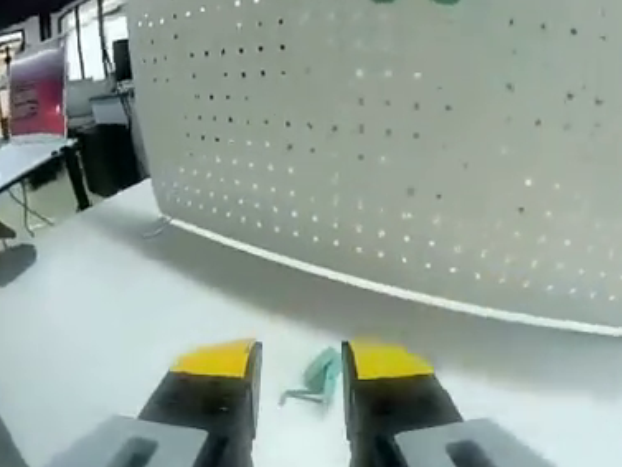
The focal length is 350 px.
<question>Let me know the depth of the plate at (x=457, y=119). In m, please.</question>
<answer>0.253 meters.</answer>
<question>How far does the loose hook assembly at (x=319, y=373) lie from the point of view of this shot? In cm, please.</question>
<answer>29.4 centimeters.</answer>
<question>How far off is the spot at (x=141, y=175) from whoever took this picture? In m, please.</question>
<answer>2.448 meters.</answer>
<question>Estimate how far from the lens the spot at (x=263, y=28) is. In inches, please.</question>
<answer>11.5 inches.</answer>
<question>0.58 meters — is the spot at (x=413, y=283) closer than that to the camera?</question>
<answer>Yes.</answer>
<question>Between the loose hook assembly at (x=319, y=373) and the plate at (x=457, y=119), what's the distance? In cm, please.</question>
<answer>24.5 centimeters.</answer>
